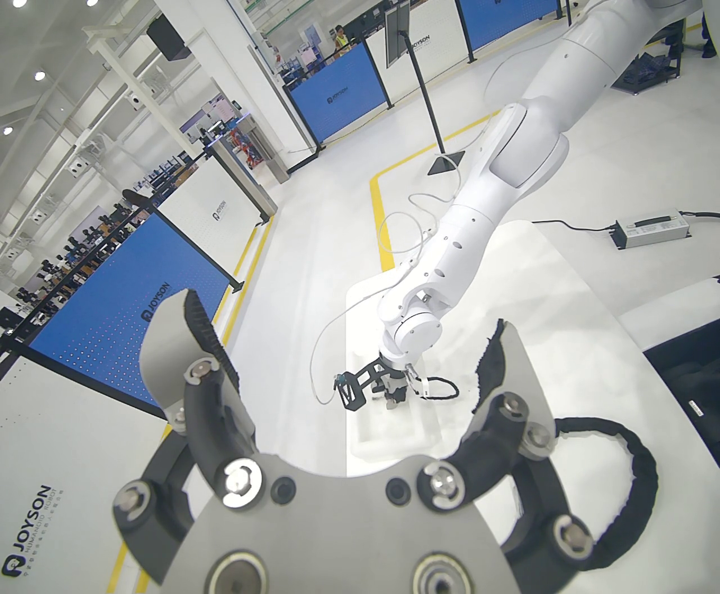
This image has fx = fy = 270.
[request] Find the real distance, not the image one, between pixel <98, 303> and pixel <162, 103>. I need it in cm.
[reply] 478.5 centimetres
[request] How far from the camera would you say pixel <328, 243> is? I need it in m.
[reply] 2.611 metres
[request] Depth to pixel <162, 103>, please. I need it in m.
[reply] 4.508 metres
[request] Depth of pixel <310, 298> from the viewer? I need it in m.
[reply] 2.171 metres
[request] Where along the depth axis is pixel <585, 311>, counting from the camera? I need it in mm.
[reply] 530 millimetres
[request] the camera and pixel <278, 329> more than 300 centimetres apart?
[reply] nope
